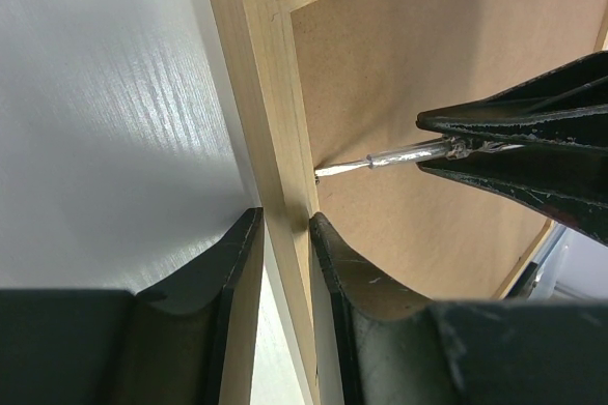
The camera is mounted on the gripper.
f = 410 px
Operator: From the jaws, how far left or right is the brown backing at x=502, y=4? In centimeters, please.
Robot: Right 11.7cm
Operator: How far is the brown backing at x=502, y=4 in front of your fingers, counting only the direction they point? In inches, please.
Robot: 5.0in
